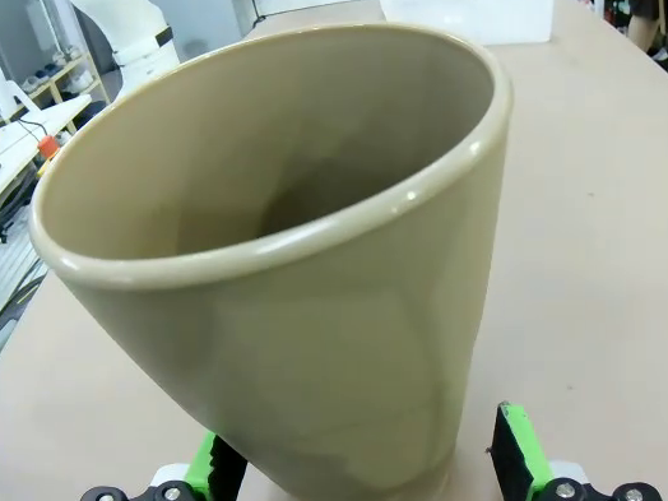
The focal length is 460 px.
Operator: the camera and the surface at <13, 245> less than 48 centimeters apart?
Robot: No
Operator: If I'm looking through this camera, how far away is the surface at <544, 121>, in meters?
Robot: Around 0.353 meters
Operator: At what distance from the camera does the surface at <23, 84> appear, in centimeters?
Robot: Around 238.0 centimeters
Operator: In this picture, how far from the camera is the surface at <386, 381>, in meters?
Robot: Around 0.078 meters
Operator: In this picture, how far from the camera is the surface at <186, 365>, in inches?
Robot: Around 2.7 inches
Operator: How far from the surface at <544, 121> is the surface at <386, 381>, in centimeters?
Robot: Around 34.8 centimeters
